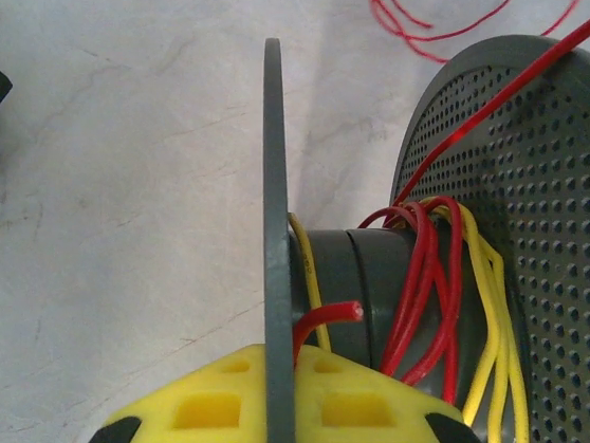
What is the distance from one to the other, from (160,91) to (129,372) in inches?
6.86

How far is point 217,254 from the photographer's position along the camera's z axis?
0.25m

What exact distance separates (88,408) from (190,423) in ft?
0.60

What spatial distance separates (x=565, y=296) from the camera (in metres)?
0.10

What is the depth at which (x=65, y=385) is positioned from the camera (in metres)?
0.22

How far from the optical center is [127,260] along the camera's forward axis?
0.24 metres

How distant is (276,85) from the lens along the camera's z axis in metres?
0.08

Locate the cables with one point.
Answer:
(426, 276)

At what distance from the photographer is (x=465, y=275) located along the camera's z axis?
121mm

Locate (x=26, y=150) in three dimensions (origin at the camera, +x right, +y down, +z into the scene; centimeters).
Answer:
(-15.8, -4.2, 23.6)

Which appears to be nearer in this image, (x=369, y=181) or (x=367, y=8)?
(x=369, y=181)

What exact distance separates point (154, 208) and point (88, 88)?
0.09m

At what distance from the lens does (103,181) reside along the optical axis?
0.24 metres

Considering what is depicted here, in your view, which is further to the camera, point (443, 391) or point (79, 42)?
point (79, 42)

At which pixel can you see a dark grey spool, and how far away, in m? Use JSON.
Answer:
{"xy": [368, 271], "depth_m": 0.126}

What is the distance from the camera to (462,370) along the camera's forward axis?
116mm

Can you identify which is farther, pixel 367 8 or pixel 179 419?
pixel 367 8

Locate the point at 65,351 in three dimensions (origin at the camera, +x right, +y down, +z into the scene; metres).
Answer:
(-0.124, 0.070, 0.219)

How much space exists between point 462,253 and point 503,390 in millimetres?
38
